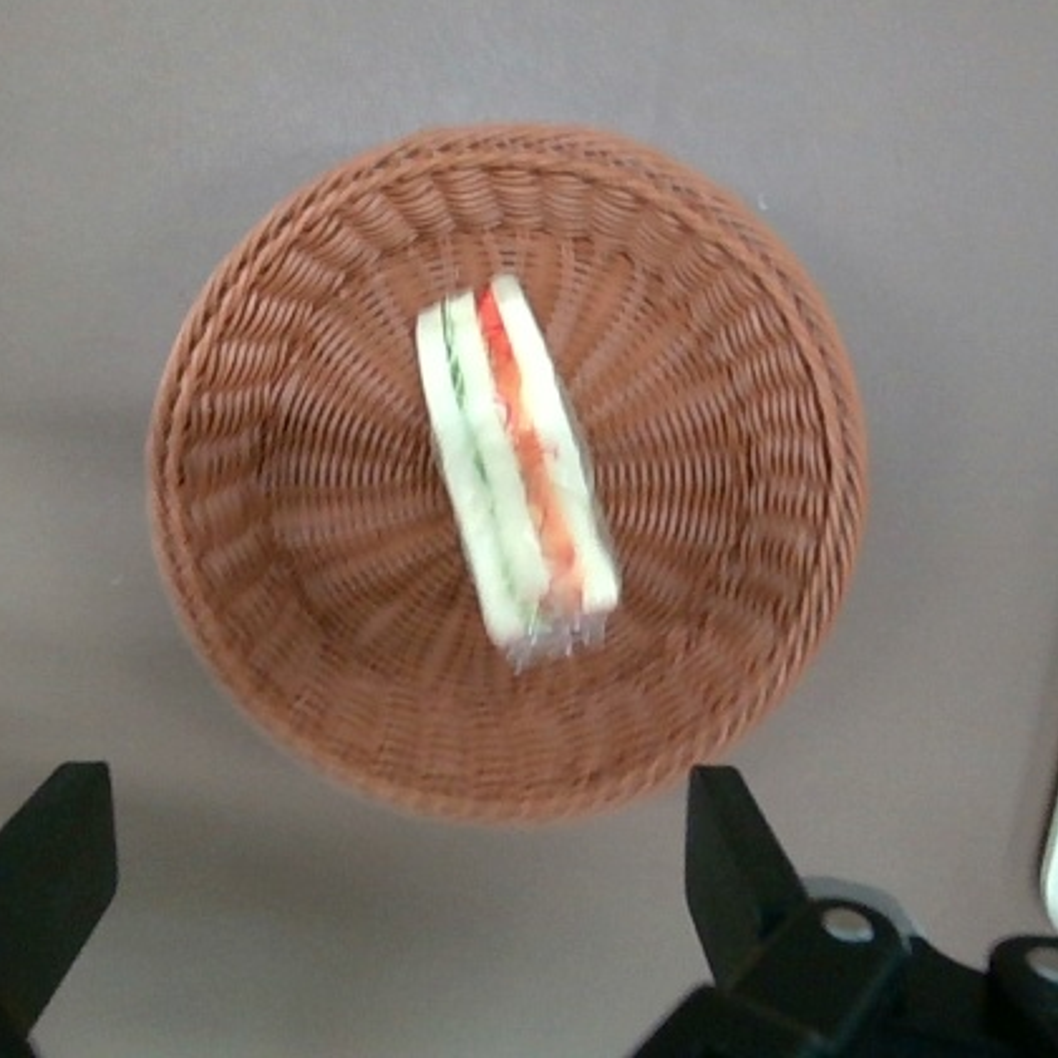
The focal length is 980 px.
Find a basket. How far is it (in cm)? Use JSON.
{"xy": [308, 552], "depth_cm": 44.7}
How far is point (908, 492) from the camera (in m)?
0.453
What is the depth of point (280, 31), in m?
0.414
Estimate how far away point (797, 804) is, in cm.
48.6
